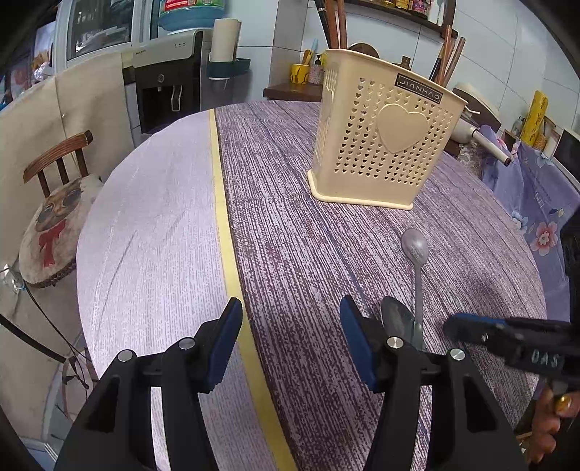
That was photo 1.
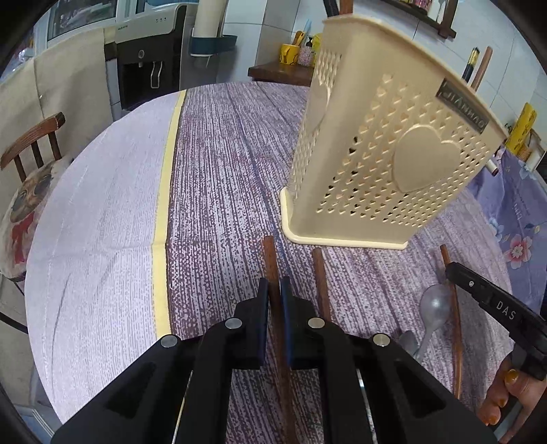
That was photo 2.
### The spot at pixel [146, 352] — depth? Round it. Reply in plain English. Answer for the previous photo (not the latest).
Measured from the camera, the spot at pixel [146, 352] is 0.11 m away.

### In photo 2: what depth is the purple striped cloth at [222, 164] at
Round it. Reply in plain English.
The purple striped cloth at [222, 164] has a depth from the camera of 0.21 m.

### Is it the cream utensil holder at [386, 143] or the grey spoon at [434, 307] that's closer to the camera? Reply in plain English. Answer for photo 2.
Of the grey spoon at [434, 307] and the cream utensil holder at [386, 143], the one nearer the lens is the cream utensil holder.

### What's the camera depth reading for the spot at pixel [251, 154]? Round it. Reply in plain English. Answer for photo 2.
The scene depth at the spot at pixel [251, 154] is 0.22 m.

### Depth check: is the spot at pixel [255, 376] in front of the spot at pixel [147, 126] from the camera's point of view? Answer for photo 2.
yes

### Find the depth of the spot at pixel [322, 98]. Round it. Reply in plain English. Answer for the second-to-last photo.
The spot at pixel [322, 98] lies at roughly 0.19 m from the camera.

